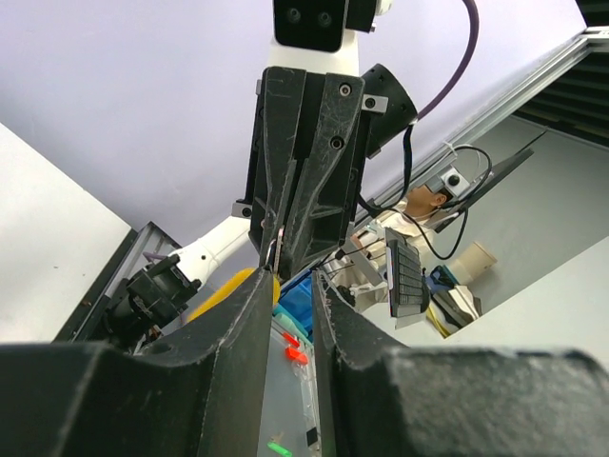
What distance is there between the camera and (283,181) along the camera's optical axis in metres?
0.19

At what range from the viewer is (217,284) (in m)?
0.90

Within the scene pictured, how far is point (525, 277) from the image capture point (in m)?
2.66

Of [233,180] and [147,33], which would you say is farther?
[233,180]

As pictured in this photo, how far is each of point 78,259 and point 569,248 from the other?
3.00m

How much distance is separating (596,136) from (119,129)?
3.74 metres

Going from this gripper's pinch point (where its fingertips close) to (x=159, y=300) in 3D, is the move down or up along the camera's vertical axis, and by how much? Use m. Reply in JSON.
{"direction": "down", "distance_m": 0.074}

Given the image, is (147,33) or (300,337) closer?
(147,33)

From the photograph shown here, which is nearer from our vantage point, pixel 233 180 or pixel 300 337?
pixel 233 180

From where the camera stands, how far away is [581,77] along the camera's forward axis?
9.290 feet

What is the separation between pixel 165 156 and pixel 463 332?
7.679ft

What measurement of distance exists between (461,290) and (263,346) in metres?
3.00

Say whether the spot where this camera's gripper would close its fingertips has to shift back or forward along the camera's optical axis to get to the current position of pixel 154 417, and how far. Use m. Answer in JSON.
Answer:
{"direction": "back", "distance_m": 0.109}

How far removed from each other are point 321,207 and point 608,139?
3787 millimetres

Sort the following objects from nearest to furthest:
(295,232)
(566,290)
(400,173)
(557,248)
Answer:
(295,232)
(400,173)
(566,290)
(557,248)

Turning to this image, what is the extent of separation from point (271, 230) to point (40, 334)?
0.45 m

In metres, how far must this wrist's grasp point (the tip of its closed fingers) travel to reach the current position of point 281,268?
0.01

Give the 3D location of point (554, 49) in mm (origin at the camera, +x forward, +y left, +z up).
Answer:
(724, -493, 360)

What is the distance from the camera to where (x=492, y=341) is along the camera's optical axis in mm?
2318

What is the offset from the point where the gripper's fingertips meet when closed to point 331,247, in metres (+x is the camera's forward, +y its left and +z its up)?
(0.075, -0.022, 0.009)

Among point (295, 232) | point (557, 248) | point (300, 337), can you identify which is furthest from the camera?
point (557, 248)

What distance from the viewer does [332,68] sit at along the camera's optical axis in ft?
0.74

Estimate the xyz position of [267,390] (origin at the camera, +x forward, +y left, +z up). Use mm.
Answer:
(787, 73, -333)

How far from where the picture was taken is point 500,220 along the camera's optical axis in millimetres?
3132

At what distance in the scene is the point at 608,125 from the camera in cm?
294.4

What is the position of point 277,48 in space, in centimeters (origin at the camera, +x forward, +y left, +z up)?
(22.8, 1.5, 11.3)

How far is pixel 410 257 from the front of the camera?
829mm
